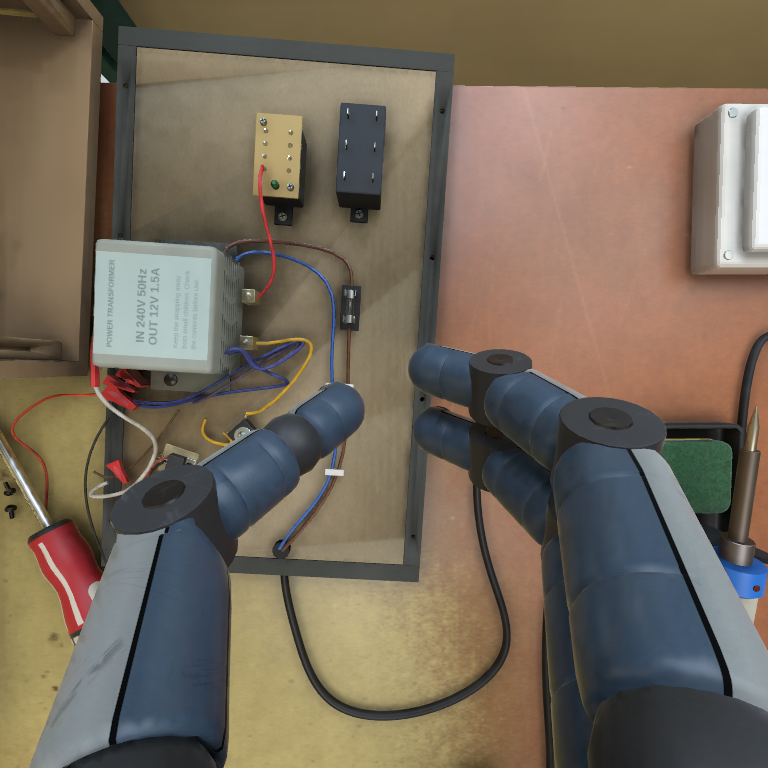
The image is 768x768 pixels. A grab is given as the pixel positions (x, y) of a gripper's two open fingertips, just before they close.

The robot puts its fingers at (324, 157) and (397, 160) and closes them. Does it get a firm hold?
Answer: Yes

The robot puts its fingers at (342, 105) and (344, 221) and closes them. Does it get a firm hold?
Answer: Yes

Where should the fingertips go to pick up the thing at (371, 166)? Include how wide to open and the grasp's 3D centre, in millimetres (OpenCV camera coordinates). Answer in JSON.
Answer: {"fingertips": [[320, 168], [400, 171]], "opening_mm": 49, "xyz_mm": [-14, -130, 232]}

